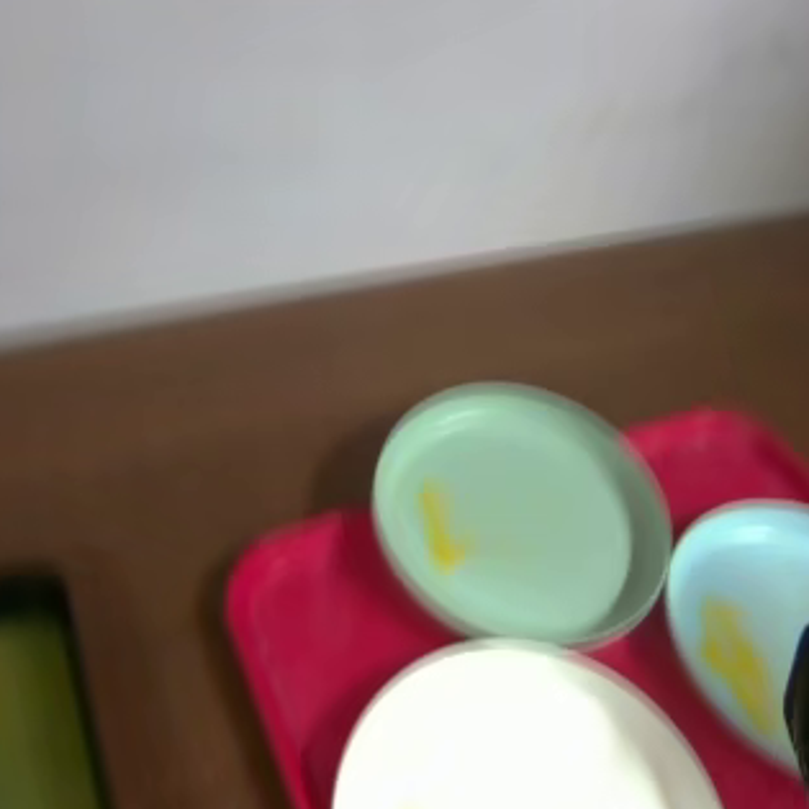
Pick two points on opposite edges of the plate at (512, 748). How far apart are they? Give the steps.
Physical size ≈ 17.4 cm
Edge pixels: (350, 740), (684, 740)
Size in pixels = 684 − 350 = 334 px
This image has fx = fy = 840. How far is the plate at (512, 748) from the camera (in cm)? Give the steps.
Depth = focal length × physical size ÷ size in pixels = 840 × 17.4 ÷ 334 = 43.8 cm
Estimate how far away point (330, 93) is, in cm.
60.4
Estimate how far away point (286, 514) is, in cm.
53.0
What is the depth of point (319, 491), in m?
0.547
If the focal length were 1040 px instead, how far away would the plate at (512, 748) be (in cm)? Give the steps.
Depth = focal length × physical size ÷ size in pixels = 1040 × 17.4 ÷ 334 = 54.2 cm
